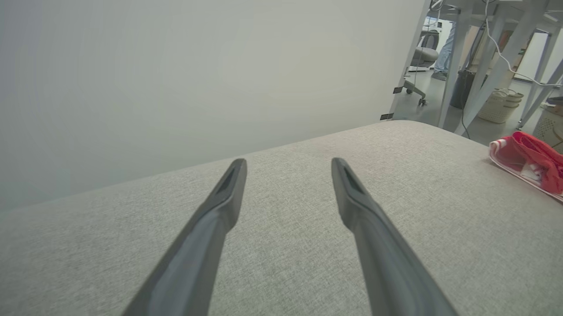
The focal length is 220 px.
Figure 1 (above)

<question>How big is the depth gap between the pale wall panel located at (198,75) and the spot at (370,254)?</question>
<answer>0.357 meters</answer>
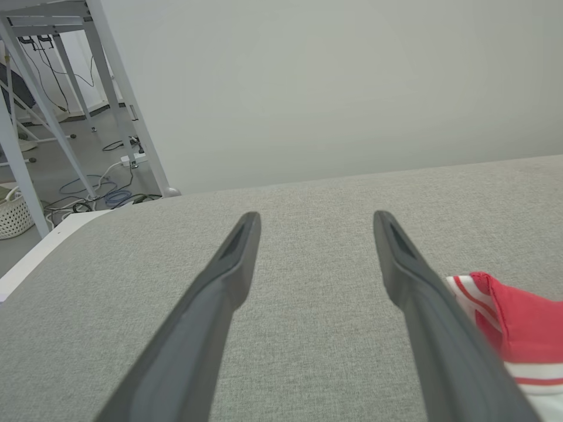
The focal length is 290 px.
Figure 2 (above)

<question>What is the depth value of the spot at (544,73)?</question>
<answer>0.516 meters</answer>
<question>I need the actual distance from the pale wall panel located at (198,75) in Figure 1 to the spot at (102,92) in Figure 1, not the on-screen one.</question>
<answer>0.164 meters</answer>
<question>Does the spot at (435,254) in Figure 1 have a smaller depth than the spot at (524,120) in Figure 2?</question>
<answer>yes</answer>
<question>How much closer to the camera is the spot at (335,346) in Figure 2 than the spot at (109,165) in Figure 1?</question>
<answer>0.196 meters</answer>
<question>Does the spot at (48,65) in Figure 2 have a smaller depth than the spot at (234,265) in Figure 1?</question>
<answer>no</answer>
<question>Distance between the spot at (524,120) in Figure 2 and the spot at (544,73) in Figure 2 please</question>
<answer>0.100 meters</answer>
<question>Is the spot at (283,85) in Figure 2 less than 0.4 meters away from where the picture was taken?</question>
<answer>no</answer>
